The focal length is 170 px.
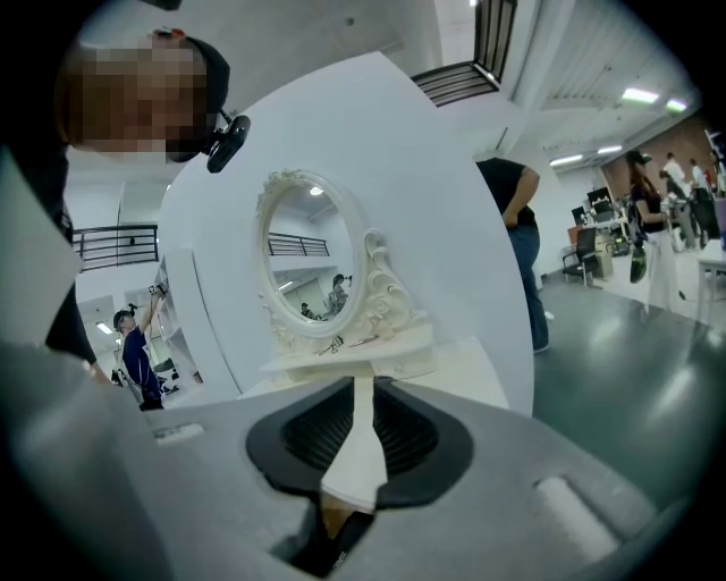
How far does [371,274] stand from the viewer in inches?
20.46

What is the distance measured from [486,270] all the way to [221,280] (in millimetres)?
1375

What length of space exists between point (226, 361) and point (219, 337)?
0.209m

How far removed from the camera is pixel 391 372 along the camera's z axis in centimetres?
40.7

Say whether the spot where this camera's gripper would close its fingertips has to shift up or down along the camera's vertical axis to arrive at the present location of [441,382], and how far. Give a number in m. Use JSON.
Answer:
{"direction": "down", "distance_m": 0.162}

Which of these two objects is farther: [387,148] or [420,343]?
[387,148]

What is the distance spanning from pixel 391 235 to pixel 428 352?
13.92 inches

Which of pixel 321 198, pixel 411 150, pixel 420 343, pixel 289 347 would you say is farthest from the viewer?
pixel 289 347

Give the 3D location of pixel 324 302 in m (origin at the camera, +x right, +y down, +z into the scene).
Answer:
(-0.159, 0.052, 0.680)

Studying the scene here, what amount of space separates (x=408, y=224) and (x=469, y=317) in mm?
339

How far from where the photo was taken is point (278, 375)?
623 mm

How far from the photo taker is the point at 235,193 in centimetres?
76.5

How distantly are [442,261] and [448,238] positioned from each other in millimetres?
69

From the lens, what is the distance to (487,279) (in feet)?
1.436

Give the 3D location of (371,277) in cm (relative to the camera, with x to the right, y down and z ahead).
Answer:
(2.2, -3.7, 51.8)

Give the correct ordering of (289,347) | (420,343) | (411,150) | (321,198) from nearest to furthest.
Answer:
(420,343) → (411,150) → (321,198) → (289,347)

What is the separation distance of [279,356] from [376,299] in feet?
1.899

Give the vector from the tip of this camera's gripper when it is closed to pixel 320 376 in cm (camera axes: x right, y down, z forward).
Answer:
(-15.7, 27.1, 48.1)

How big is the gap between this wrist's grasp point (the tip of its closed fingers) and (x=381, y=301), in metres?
0.415

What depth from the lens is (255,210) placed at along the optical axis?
647 millimetres

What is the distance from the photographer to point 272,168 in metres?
0.641

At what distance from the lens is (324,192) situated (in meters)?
0.546

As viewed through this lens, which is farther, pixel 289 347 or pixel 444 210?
pixel 289 347

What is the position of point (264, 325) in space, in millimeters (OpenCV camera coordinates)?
(-518, 185, 806)

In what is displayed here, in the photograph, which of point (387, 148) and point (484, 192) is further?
point (387, 148)

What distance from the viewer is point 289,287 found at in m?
0.739

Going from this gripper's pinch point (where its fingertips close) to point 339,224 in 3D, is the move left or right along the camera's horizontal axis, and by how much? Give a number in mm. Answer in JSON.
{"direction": "left", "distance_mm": 81}
